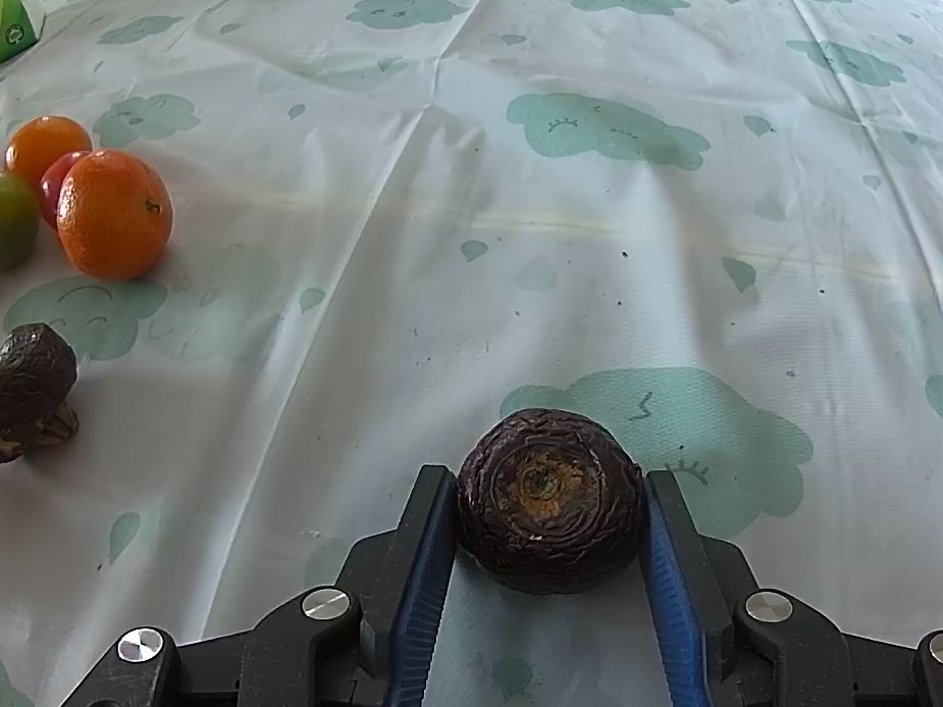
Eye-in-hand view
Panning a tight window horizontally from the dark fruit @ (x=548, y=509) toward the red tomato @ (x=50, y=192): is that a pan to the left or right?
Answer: left
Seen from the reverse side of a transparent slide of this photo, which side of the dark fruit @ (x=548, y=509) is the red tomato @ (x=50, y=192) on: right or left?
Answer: right
